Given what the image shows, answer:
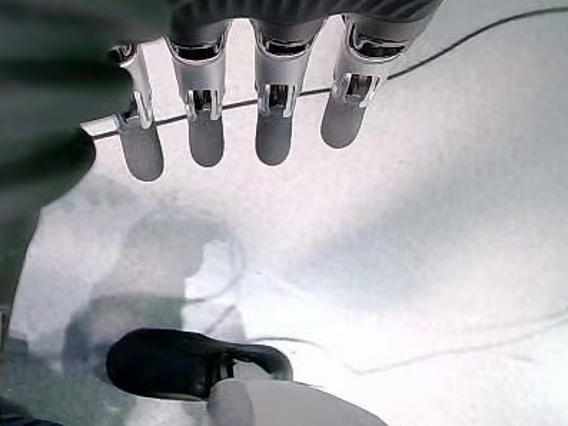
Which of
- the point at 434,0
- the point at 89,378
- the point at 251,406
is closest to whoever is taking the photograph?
the point at 434,0

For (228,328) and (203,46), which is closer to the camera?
(203,46)

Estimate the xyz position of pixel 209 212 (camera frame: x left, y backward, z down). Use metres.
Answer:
(0.082, -0.491, -0.001)

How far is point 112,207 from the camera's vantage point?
0.475m

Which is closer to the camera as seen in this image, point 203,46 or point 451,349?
point 203,46

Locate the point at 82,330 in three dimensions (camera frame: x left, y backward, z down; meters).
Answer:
(0.213, -0.444, 0.124)

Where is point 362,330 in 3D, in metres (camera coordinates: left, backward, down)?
(-0.086, -0.499, 0.131)

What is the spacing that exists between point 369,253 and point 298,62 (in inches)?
15.33

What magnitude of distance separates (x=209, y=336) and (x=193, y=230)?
11.7 centimetres

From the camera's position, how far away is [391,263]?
514mm

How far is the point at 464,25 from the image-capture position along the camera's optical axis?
563 mm

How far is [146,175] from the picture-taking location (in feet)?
0.598

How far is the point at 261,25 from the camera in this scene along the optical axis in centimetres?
11.1

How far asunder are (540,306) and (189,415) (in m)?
0.408

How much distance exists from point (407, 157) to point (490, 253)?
14.2 centimetres

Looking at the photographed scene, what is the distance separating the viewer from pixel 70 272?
454 millimetres

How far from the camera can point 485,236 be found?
1.760ft

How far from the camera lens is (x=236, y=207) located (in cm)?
49.6

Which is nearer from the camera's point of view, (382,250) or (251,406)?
(251,406)

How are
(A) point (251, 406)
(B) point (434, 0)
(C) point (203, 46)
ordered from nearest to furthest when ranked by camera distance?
(B) point (434, 0) → (C) point (203, 46) → (A) point (251, 406)

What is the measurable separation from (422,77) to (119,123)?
456 millimetres

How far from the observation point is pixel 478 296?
526 mm

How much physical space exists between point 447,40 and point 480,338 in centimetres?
33.5
